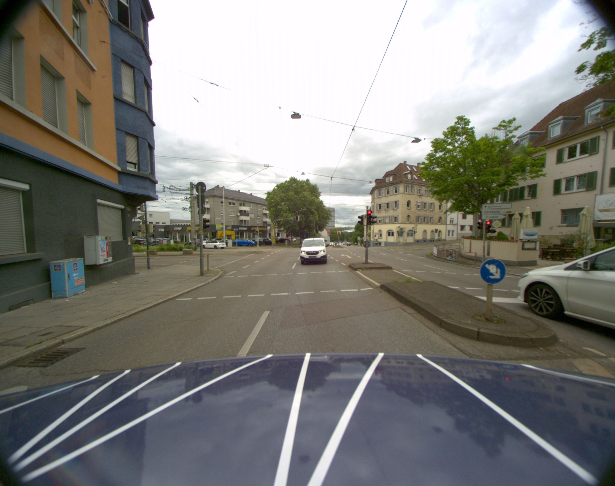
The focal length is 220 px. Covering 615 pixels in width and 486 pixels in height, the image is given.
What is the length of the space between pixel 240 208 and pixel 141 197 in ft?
179

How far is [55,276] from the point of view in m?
5.90

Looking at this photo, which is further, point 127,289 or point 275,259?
point 275,259

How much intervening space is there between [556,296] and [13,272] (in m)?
11.4

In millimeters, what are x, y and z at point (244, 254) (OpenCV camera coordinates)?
(-7669, 1049, 25984)

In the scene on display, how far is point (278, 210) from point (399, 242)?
27.9 metres

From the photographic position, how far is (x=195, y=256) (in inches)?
934

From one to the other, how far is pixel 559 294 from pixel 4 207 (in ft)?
38.4

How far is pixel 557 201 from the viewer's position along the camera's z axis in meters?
20.6

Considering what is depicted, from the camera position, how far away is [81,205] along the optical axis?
295 inches

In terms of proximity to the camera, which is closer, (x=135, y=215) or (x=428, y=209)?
(x=135, y=215)

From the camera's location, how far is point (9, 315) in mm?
4874

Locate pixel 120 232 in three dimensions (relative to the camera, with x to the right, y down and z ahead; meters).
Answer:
(-9.21, -0.64, 10.55)

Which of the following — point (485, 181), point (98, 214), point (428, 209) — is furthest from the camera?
point (428, 209)

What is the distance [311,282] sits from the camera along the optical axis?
8849 millimetres

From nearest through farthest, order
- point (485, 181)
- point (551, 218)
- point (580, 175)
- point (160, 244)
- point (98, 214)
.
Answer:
point (98, 214), point (485, 181), point (580, 175), point (551, 218), point (160, 244)

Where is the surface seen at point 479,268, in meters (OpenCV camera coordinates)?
(12.44, 1.66, 15.74)

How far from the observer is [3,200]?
16.6 feet

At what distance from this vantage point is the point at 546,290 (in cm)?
407

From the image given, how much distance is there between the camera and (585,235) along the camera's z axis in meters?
15.7

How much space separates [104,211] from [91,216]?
1.42 metres

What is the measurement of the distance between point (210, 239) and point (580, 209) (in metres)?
59.2

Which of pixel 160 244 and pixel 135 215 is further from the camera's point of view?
pixel 160 244
